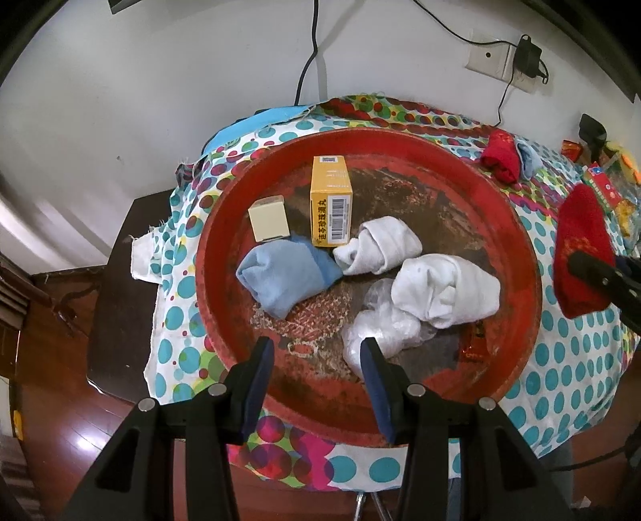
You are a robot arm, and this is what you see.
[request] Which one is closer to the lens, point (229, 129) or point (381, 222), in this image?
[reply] point (381, 222)
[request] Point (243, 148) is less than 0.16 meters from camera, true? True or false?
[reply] false
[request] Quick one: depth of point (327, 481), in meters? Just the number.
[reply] 0.144
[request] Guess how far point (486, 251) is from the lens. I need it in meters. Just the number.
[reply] 0.222
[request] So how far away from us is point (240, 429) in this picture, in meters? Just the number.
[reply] 0.063
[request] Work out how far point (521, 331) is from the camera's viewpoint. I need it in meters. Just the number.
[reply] 0.159
